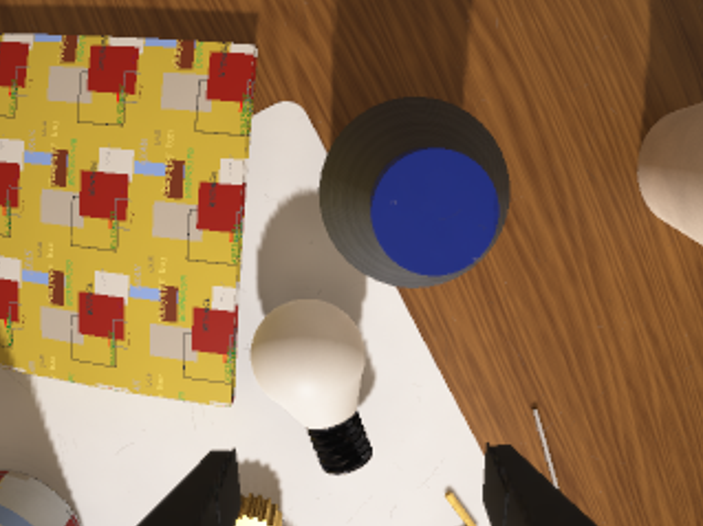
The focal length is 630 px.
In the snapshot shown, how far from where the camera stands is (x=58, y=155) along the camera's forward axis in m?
0.273

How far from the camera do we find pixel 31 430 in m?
0.316

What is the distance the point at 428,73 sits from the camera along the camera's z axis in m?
0.278

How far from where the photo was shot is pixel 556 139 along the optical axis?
0.284 meters

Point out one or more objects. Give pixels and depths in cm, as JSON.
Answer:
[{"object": "book", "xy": [47, 203], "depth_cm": 27.7}, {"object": "bulb", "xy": [316, 377], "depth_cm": 25.5}, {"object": "bottle", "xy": [415, 194], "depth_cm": 14.4}]

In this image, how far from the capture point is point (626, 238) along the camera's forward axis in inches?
11.60

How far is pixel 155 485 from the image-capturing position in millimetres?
322

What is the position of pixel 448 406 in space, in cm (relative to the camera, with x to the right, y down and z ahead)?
(4.8, 7.3, 31.2)

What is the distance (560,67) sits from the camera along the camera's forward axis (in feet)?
0.909

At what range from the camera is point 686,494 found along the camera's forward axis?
0.328 metres

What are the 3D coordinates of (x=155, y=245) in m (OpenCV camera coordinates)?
(-0.090, -0.007, 0.282)
